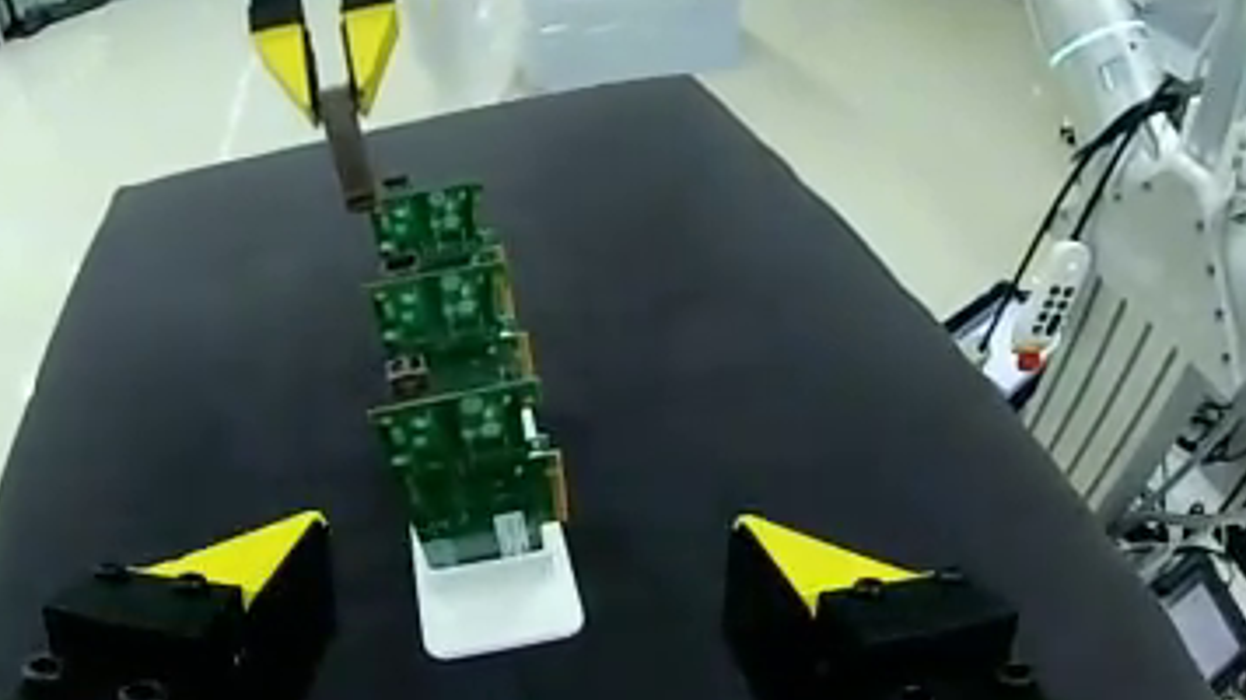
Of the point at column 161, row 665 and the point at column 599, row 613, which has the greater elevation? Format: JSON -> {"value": "point at column 161, row 665"}
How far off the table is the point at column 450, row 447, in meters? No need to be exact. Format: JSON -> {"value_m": 0.12}
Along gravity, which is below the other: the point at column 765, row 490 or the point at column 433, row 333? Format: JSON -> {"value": "point at column 765, row 490"}
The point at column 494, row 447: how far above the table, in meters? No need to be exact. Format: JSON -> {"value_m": 0.12}
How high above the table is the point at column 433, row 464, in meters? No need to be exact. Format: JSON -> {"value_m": 0.12}
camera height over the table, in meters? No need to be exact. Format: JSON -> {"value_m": 0.35}
